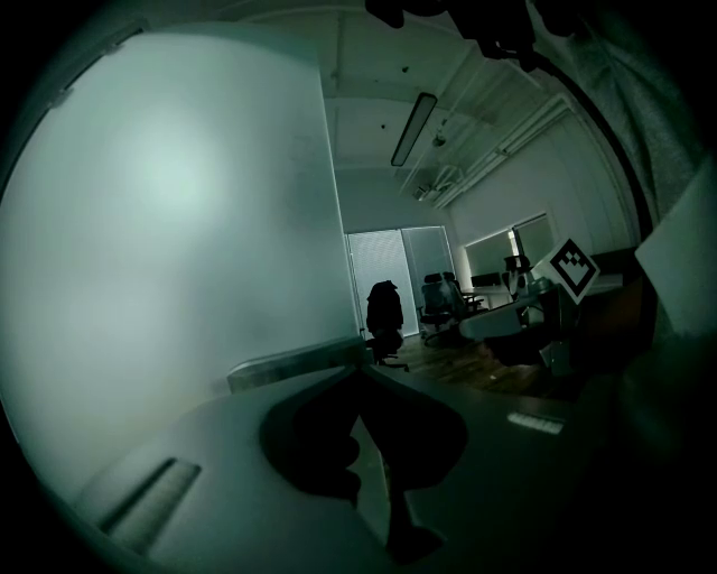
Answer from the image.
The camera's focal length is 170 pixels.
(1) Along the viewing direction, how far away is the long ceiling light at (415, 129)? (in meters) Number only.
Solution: 1.51
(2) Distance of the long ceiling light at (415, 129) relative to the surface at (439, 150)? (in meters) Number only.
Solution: 1.59
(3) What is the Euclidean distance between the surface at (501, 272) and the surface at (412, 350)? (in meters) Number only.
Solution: 2.23
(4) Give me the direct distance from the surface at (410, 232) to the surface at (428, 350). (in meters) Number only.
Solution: 2.37
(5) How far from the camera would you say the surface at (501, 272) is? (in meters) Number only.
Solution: 2.63
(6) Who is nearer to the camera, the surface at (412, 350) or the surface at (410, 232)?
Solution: surface at (412, 350)
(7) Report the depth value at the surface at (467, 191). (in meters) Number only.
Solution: 3.02
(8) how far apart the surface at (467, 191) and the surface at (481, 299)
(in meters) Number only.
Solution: 2.36
